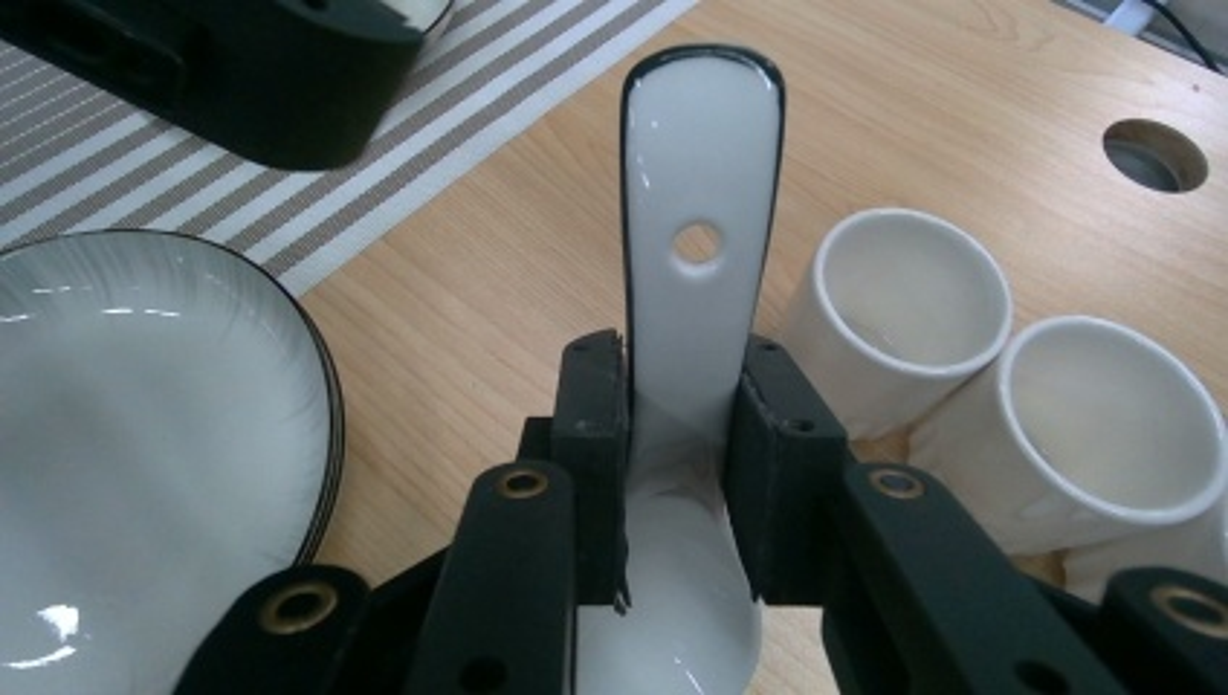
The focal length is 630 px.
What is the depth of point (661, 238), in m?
0.083
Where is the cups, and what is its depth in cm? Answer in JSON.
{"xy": [910, 296], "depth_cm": 22.9}
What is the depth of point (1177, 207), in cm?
30.0
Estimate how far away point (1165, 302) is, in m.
0.276
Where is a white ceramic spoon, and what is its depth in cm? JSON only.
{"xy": [705, 160], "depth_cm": 7.9}
